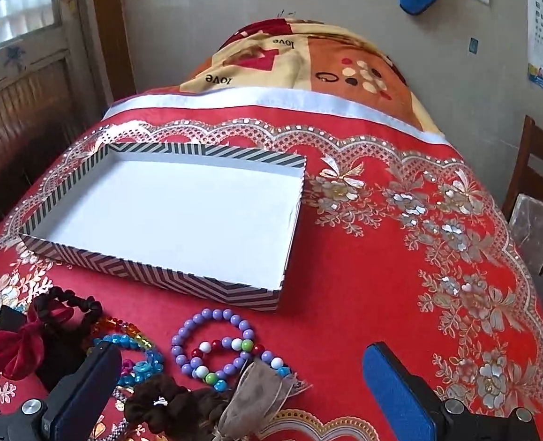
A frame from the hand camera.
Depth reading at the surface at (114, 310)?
23.5 cm
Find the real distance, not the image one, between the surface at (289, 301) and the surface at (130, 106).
50.8 cm
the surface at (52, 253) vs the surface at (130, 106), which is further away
the surface at (130, 106)
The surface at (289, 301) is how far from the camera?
25.8 cm
